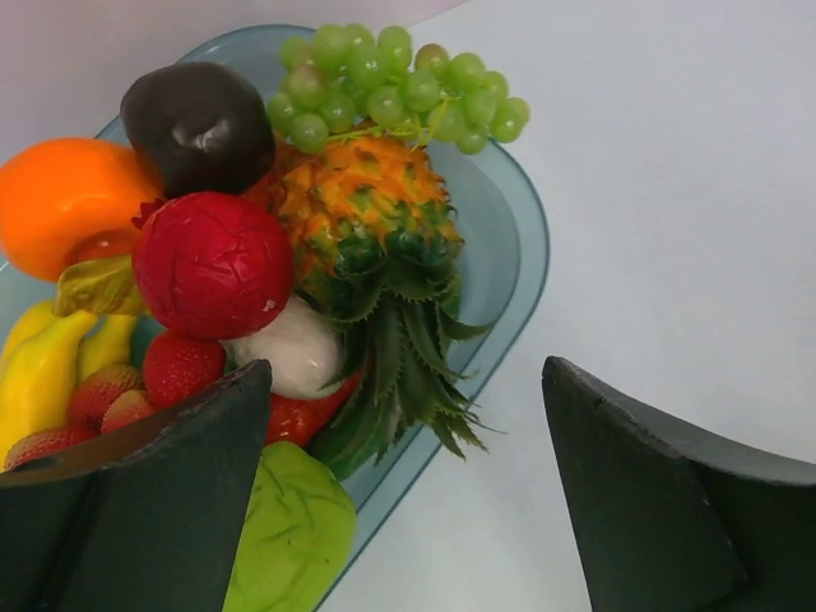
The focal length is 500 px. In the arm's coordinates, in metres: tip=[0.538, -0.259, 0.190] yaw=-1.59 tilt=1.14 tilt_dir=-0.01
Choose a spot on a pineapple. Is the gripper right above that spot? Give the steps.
Pineapple: at (364, 207)
Spot straight below the gripper: (407, 377)
Gap right in the picture ~ -0.021 m
Gap up in the picture ~ 0.080 m
Picture right, in the arm's axes = (cos(yaw), sin(yaw)) = (cos(-1.59), sin(-1.59)) = (-0.019, -1.000)
Picture up, in the arm's axes = (-sin(yaw), cos(yaw)) = (1.000, -0.019)
Move = gap right * picture right + gap up * picture up = -0.021 * (-0.019, -1.000) + 0.080 * (1.000, -0.019) = (0.080, 0.019) m
New position = tip + move = (0.538, -0.259) + (0.080, 0.019) = (0.618, -0.240) m
Length of the move = sqrt(0.080**2 + 0.019**2) = 0.082 m
Lined up (within 0.02 m)? 0.082 >= 0.02, so no
